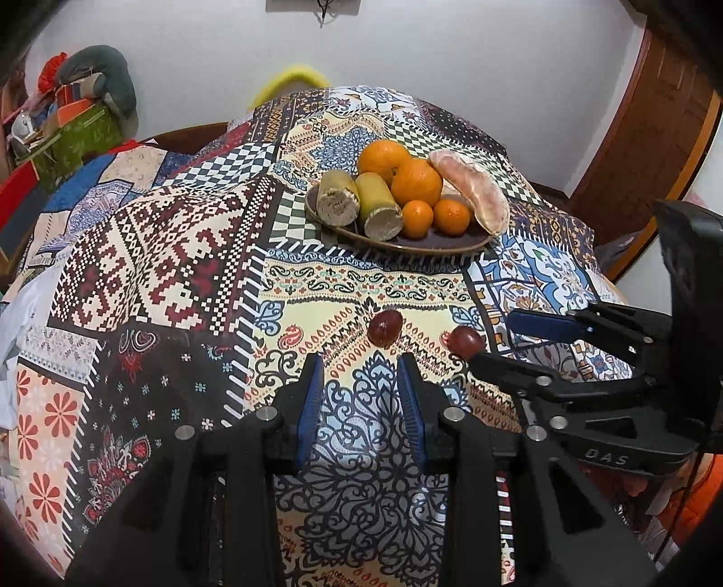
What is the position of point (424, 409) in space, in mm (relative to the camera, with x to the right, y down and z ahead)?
(19, 37, 80)

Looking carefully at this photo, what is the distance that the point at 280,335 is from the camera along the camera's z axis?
163 mm

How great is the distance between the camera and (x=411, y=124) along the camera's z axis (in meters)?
0.455

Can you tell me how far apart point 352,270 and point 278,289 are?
0.056m

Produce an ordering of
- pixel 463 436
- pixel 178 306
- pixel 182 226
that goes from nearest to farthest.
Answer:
pixel 463 436 < pixel 178 306 < pixel 182 226

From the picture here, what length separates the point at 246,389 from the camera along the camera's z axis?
0.136 m

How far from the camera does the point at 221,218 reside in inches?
8.09

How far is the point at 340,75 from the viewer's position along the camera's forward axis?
40.36 inches

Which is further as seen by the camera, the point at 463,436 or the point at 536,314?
the point at 536,314

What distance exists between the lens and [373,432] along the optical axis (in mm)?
134

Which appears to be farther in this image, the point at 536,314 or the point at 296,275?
the point at 296,275

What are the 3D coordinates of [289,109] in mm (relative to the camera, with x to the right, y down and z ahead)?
(-141, -355, 444)

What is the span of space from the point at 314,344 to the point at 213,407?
7.0 centimetres

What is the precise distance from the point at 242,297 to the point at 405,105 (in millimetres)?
527

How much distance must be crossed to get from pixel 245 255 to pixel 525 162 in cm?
204.9

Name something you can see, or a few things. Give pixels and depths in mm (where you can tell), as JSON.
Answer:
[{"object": "dark oval plate", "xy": [434, 244]}, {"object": "cloth", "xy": [149, 280], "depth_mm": 156}, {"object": "peeled pomelo segment", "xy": [475, 194], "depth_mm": 238}, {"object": "wooden door", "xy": [651, 149]}]

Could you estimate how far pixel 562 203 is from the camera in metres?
1.752

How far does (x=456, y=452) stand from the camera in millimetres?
61
